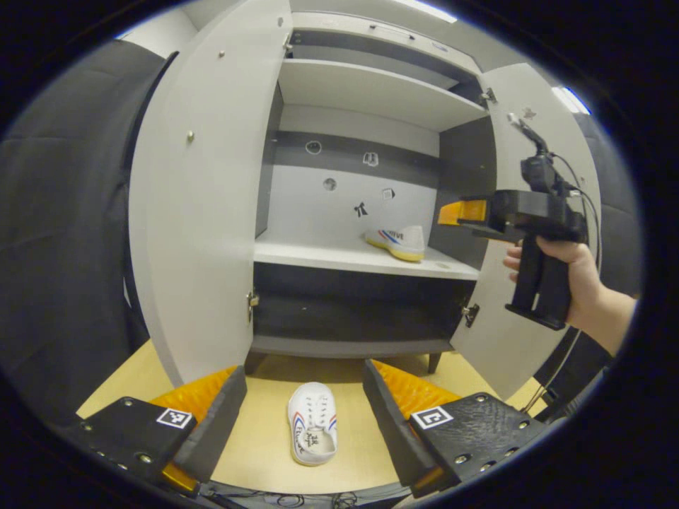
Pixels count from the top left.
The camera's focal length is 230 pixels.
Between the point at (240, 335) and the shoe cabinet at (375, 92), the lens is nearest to the point at (240, 335).
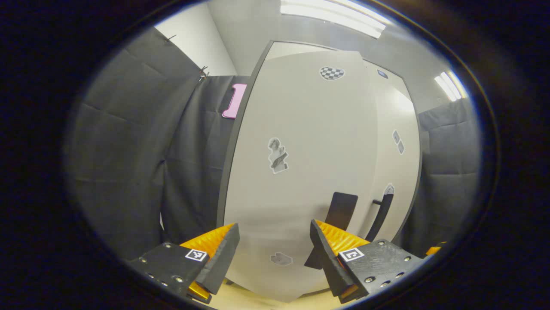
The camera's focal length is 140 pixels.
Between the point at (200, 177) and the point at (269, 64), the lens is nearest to the point at (269, 64).
